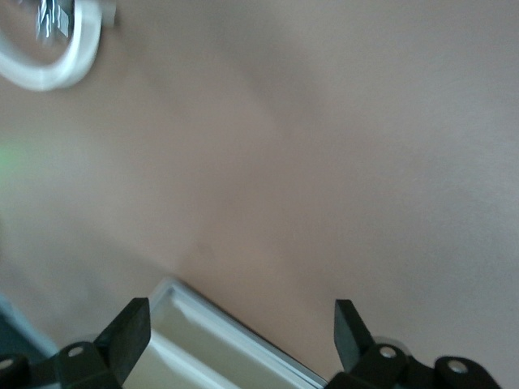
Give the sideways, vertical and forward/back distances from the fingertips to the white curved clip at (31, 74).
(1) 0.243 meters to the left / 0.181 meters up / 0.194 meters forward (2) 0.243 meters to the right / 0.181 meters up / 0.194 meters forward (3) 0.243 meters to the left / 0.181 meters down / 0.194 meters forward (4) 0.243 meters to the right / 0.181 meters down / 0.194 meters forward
1

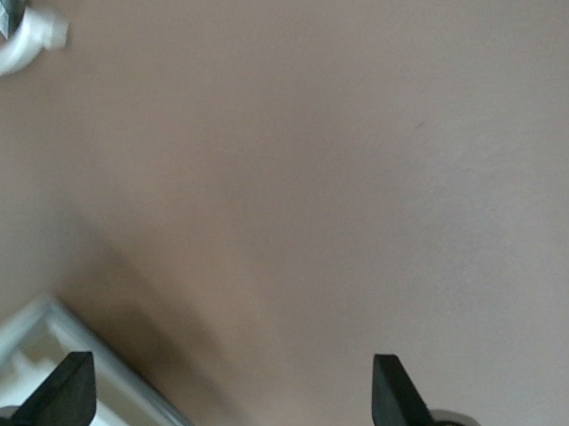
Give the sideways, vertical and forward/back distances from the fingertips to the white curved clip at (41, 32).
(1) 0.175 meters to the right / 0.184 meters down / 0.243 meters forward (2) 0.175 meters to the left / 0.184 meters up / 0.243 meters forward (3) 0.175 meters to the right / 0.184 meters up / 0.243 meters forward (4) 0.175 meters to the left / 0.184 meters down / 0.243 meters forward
2

